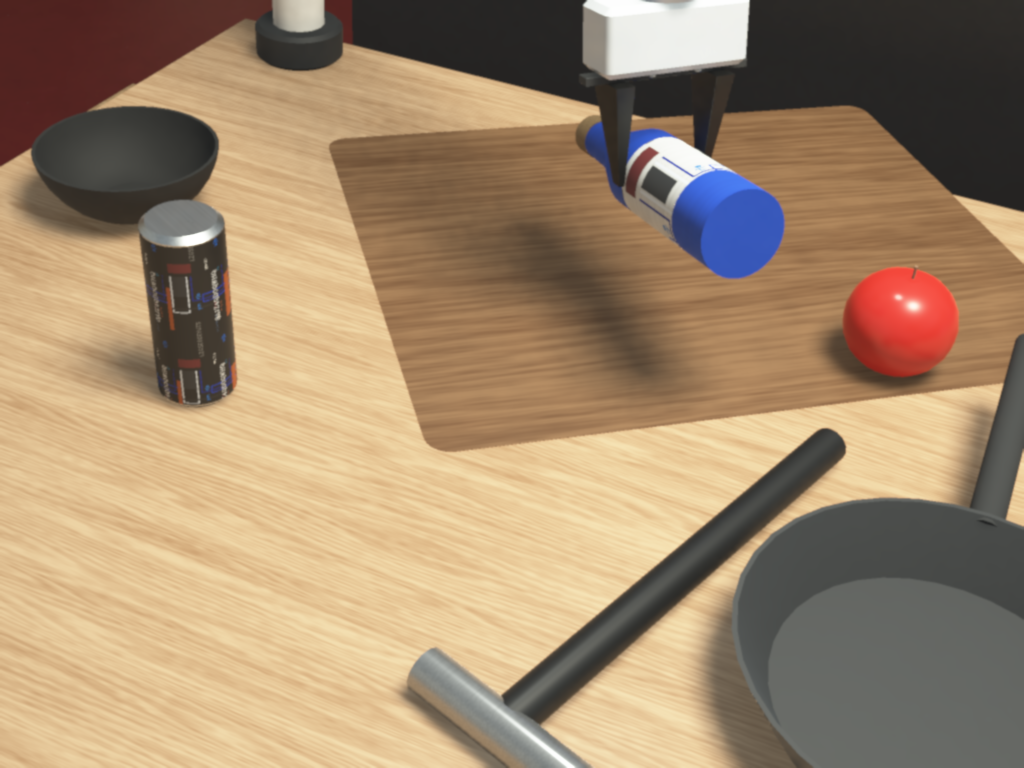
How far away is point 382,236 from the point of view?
42.23 inches

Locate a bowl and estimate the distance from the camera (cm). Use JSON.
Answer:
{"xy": [125, 160], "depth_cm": 111.7}

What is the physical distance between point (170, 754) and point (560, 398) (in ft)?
1.22

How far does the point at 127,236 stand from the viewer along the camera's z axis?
1048 mm

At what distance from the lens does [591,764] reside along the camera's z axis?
2.224ft

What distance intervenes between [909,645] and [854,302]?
0.28 meters

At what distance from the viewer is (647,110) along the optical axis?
1.55 m

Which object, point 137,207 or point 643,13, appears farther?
point 137,207

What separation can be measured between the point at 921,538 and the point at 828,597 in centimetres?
6.9

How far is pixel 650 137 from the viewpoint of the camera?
2.992 feet

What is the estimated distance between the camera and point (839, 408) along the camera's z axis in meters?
0.93

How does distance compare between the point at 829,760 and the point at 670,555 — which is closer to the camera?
the point at 829,760

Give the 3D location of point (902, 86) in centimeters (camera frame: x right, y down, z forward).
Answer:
(42.1, -32.0, 141.3)

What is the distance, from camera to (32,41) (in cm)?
291.4

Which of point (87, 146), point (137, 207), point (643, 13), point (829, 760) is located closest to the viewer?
point (829, 760)

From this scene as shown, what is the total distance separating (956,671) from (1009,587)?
2.86 inches

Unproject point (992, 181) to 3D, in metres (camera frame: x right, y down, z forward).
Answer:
(0.524, -0.221, 1.430)

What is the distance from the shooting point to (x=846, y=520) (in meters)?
0.78

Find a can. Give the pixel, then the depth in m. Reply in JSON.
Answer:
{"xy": [189, 301], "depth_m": 0.829}
